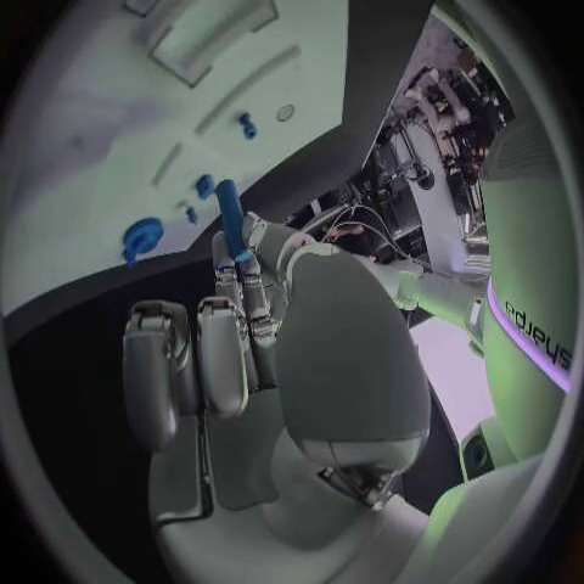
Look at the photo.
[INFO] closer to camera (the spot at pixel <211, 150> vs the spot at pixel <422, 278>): spot at pixel <211, 150>
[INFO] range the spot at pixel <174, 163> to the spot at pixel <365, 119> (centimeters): 32.7
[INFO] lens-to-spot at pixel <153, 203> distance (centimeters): 15.4
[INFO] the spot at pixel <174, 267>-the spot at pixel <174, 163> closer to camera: spot at pixel <174, 163>
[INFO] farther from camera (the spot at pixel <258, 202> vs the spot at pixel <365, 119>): spot at pixel <258, 202>
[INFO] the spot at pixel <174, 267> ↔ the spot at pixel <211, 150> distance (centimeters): 34.4
